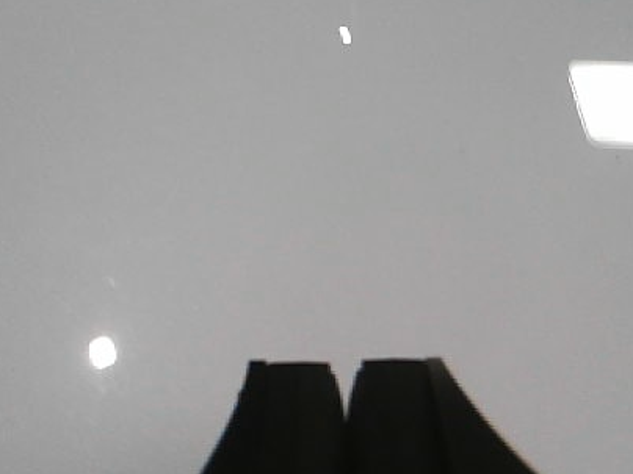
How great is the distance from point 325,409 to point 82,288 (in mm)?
342

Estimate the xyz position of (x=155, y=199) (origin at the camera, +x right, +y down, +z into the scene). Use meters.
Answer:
(-0.094, -0.022, 0.456)

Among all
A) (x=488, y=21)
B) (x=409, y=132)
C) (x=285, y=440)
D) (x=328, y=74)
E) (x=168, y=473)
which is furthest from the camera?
(x=488, y=21)

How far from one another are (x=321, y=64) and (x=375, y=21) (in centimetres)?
6.6

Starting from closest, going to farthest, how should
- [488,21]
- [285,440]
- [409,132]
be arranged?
[285,440]
[409,132]
[488,21]

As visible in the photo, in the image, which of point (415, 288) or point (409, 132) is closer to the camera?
point (415, 288)

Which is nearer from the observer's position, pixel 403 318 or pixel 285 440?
pixel 285 440

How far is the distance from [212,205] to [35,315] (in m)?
0.113

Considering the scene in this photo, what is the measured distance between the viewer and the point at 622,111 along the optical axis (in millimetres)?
514

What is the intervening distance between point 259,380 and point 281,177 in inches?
14.58

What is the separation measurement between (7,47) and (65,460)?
0.313 m

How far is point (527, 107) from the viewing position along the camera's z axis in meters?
0.515

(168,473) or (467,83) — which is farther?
(467,83)

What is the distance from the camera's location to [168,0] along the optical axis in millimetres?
580

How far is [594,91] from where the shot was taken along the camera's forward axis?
52.8cm

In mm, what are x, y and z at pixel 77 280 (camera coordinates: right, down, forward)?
(-127, 23, 418)

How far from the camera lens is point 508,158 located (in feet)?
1.587

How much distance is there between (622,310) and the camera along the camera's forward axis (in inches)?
16.31

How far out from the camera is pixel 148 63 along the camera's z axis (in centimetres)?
53.4

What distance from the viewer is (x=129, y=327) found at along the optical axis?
0.400 m

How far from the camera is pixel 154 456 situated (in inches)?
14.10

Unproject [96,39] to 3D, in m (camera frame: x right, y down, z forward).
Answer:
(-0.156, -0.140, 0.548)

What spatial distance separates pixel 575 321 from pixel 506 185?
0.328ft
